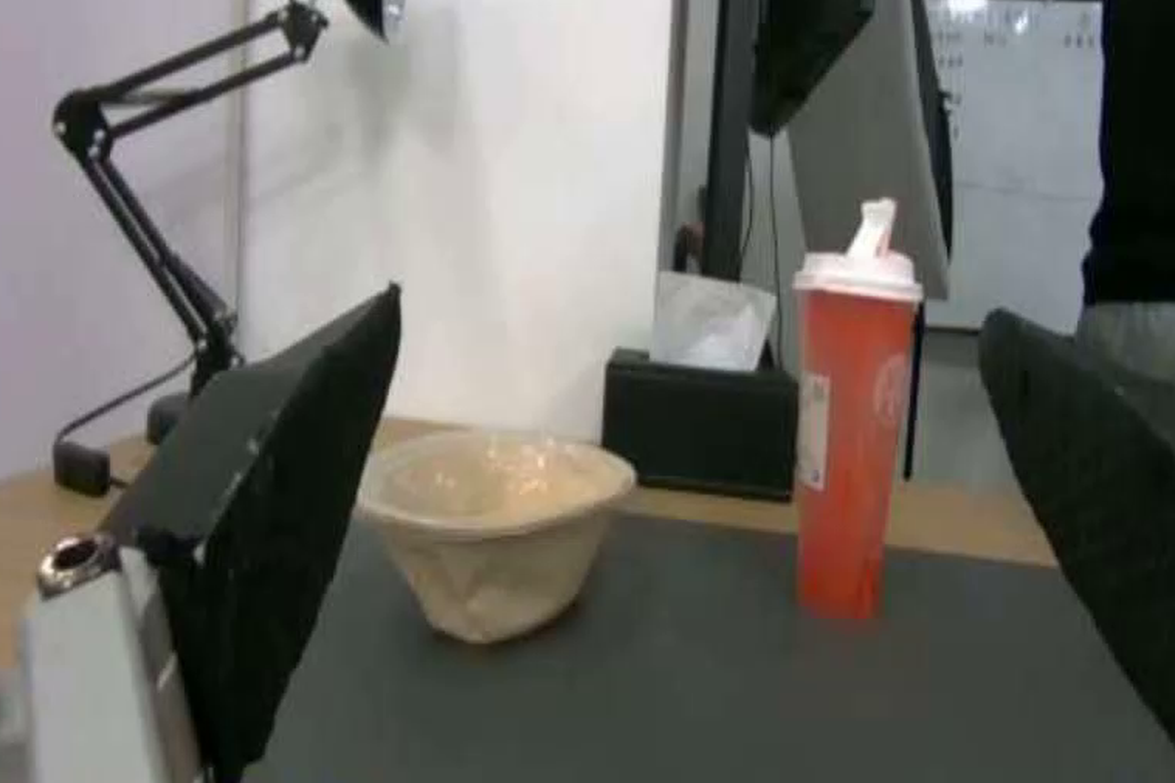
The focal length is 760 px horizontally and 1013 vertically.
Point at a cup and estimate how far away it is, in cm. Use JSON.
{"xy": [861, 296], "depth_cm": 48.7}
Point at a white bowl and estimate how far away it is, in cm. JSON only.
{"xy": [473, 552], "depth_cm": 41.1}
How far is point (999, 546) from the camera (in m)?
0.680
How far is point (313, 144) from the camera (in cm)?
95.0
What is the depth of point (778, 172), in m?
2.859
